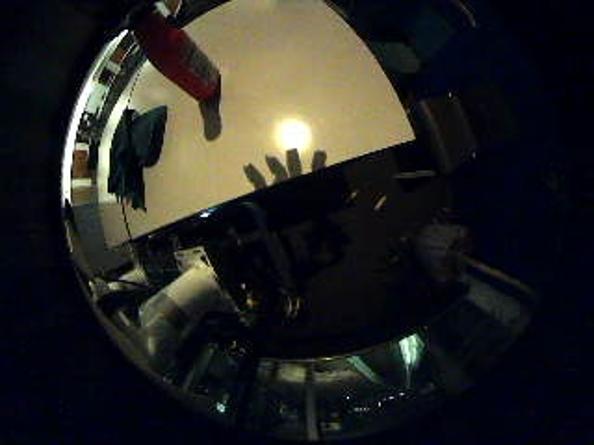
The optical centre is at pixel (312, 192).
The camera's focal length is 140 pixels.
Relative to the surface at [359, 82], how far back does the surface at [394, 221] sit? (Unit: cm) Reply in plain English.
The difference in camera distance, the surface at [394, 221] minus the surface at [359, 82], is 95.4cm.
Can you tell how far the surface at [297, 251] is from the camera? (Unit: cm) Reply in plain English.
The surface at [297, 251] lies at roughly 109.1cm from the camera.
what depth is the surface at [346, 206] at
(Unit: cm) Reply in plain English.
The depth of the surface at [346, 206] is 112.8cm.
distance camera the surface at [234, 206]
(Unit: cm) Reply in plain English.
Seen from the camera, the surface at [234, 206] lies at a depth of 64.0cm.
